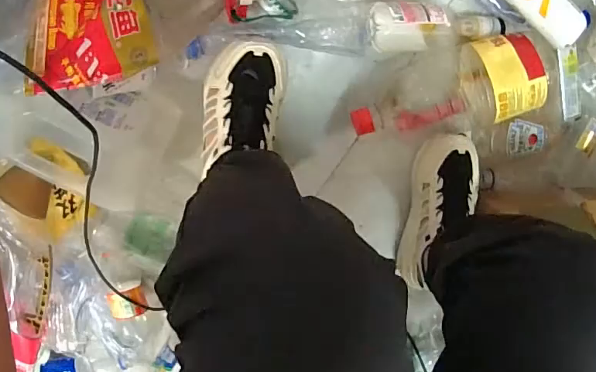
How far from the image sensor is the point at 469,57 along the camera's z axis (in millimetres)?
627

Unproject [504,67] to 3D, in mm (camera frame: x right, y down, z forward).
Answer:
(265, -151, 555)

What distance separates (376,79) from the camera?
2.067 ft

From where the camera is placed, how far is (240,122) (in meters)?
0.540

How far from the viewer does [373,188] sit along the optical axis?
693 millimetres

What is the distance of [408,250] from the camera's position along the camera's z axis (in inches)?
27.26

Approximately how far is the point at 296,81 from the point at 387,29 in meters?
0.145

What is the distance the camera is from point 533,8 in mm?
515

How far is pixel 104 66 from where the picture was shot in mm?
420

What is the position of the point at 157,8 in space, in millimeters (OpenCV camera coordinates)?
(-150, -193, 475)

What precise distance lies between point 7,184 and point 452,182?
584 millimetres

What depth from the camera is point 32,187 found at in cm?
53.8

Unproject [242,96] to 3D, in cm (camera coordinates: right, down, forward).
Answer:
(-6.4, -10.4, 54.3)

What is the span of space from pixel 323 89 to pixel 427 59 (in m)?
0.153

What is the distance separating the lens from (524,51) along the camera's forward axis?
55.8 cm

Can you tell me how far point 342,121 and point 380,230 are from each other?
18.6cm
